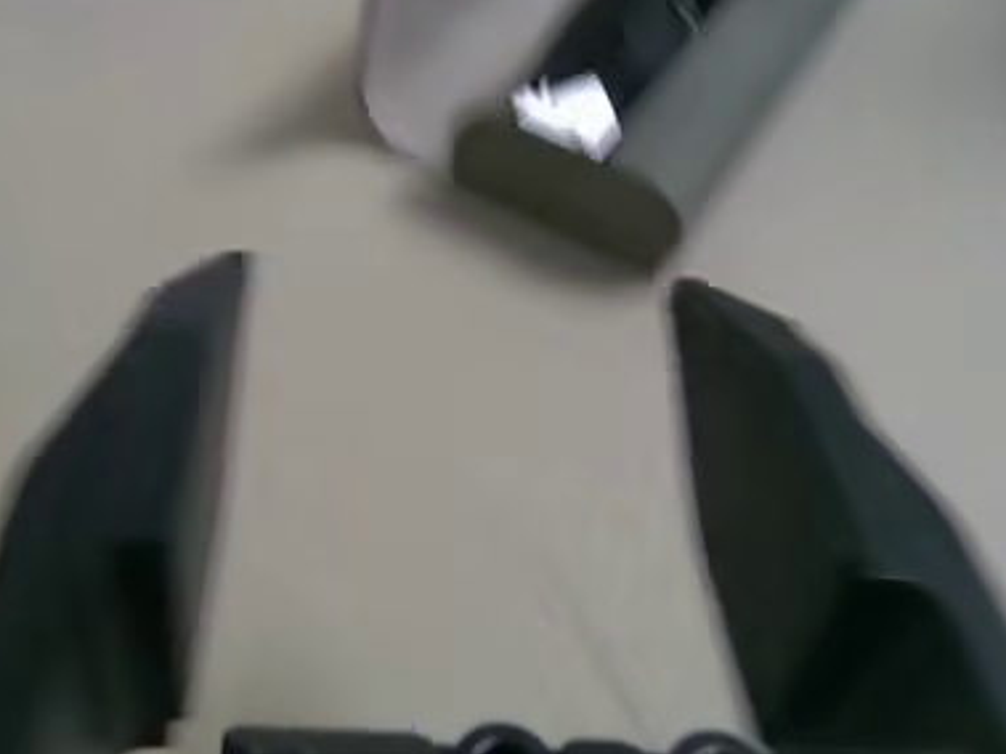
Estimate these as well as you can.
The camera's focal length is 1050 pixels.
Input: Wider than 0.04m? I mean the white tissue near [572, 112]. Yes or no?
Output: no
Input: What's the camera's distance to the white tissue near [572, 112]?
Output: ~0.231m
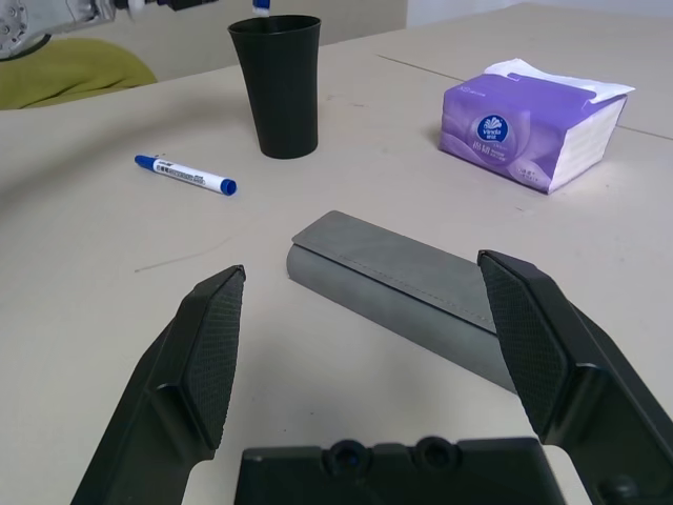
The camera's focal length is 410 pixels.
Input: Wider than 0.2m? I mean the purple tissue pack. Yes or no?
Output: no
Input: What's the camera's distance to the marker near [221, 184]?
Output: ~0.366m
